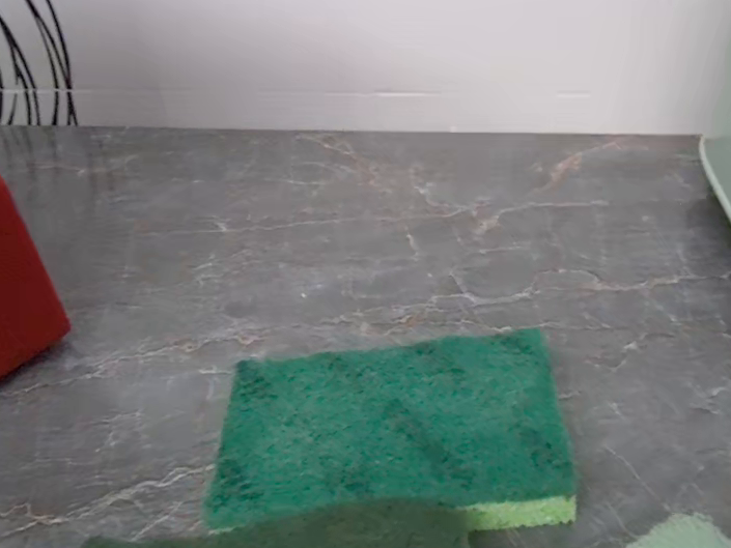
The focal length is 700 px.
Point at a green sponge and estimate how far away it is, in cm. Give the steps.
Position in the image: (431, 422)
Endpoints: (218, 458), (563, 424)
Size in pixels = √((563 − 218)² + (458 − 424)²) = 347 px
Real size ≈ 11.5 cm
Depth = focal length × real size / size in pixels = 700 × 11.5 / 347 = 23.2 cm
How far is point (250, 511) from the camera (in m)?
0.21
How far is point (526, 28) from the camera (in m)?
0.46
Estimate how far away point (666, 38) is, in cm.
45.2
